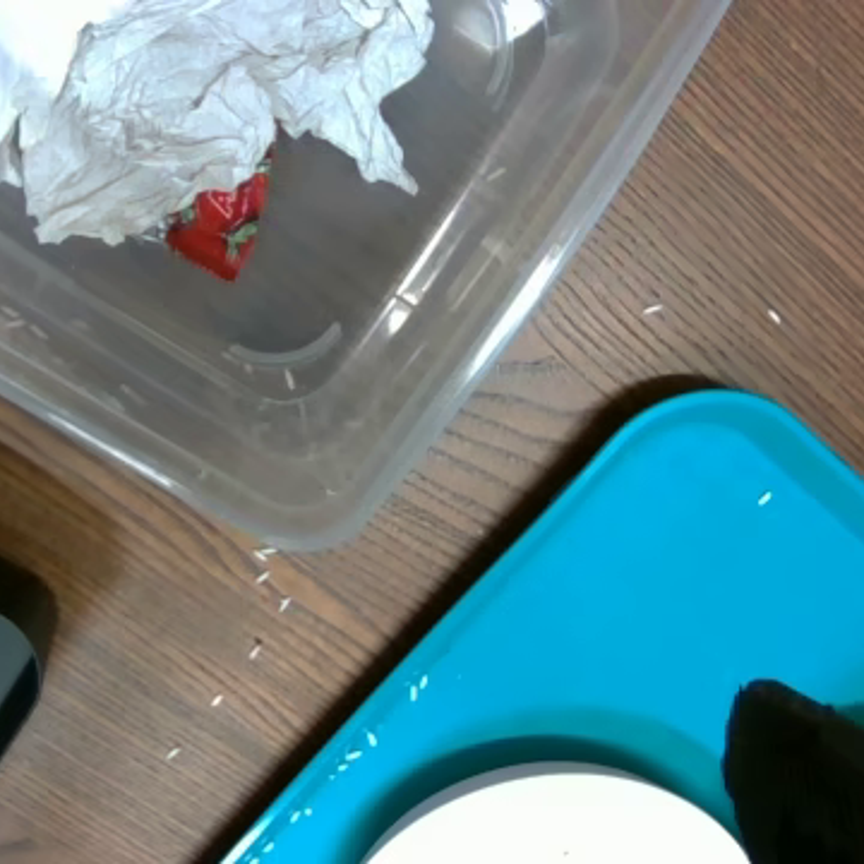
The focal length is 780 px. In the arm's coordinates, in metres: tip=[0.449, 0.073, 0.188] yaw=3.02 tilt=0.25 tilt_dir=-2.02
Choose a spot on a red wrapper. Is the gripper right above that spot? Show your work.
Red wrapper: at (214, 229)
Going straight down, the gripper lands at: (321, 489)
Error right in the picture ≈ -0.031 m
Error up in the picture ≈ 0.063 m
Picture right, in the arm's axes = (cos(yaw), sin(yaw)) = (cos(3.02), sin(3.02)) = (-0.993, 0.121)
Picture up, in the arm's axes = (-sin(yaw), cos(yaw)) = (-0.121, -0.993)
Move = error right * picture right + error up * picture up = -0.031 * (-0.993, 0.121) + 0.063 * (-0.121, -0.993) = (0.023, -0.066) m
Goal = tip + move = (0.449, 0.073) + (0.023, -0.066) = (0.472, 0.007) m
Distance to move = sqrt(0.023^2 + (-0.066)^2) = 0.070 m
Lined up (within 0.02 m)? 0.070 >= 0.02, so no
